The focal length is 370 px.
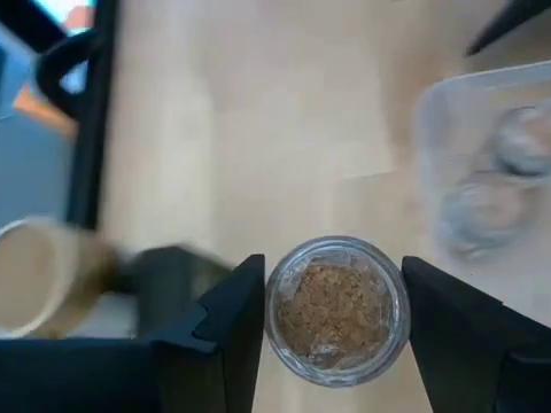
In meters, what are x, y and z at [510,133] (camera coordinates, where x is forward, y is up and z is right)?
(0.195, 0.040, 0.127)

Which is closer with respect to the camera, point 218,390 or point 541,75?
point 218,390

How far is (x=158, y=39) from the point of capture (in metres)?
0.362

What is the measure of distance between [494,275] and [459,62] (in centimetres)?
16.4

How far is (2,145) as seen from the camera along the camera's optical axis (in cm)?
156.5

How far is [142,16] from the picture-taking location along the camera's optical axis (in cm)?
37.7

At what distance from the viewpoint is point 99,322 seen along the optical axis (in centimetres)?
19.8

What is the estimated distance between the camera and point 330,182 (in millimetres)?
275

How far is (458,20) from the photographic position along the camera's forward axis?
293 mm

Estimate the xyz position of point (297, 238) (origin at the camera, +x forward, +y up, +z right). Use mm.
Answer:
(267, -23, 16)

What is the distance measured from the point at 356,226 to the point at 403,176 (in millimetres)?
50

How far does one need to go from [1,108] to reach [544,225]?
6.573 ft

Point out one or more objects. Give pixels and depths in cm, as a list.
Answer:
- small squat jar (338, 309): 8.7 cm

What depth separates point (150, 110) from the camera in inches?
13.20

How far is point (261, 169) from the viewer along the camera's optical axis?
291 mm

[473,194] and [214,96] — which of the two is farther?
[214,96]

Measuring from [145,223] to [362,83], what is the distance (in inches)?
8.12

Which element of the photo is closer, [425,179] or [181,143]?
[425,179]
